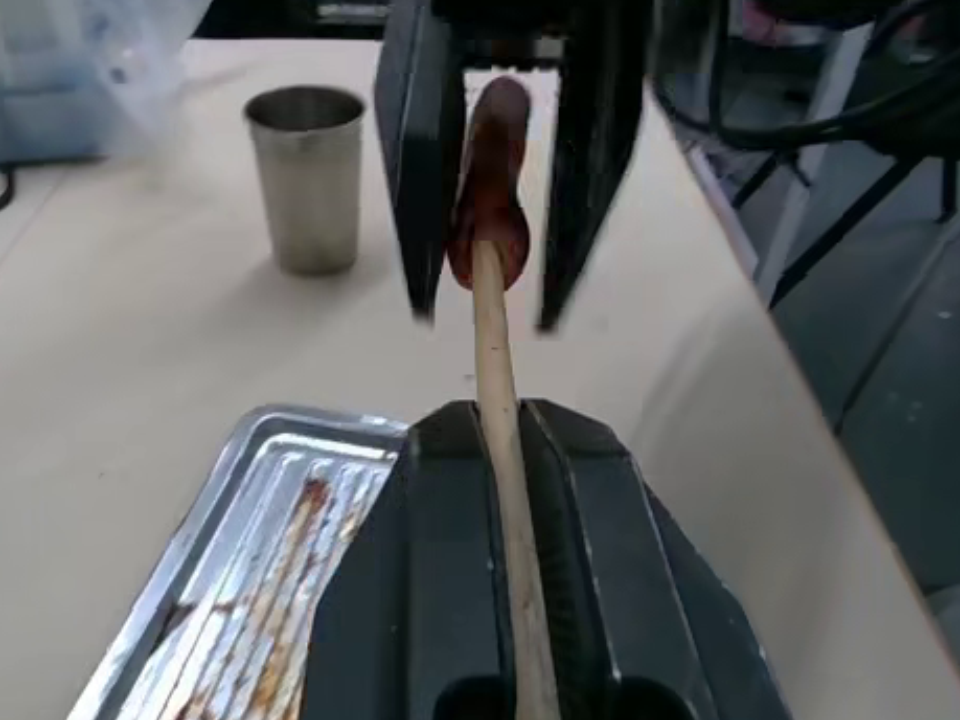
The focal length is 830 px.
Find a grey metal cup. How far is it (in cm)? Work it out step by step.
Position in the image: (308, 174)
Opposite edges: (304, 86), (304, 275)
Size in the image = 275 - 86 = 189 px
Actual size ≈ 9.8 cm
Distance from the camera = focal length · actual size / size in the image = 830 · 9.8 / 189 = 43.0 cm
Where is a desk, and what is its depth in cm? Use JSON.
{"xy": [24, 375], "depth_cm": 37.7}
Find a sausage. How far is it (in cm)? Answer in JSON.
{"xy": [490, 174], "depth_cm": 14.1}
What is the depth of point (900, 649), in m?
0.271
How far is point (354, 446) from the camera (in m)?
0.337
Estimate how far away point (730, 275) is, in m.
0.442
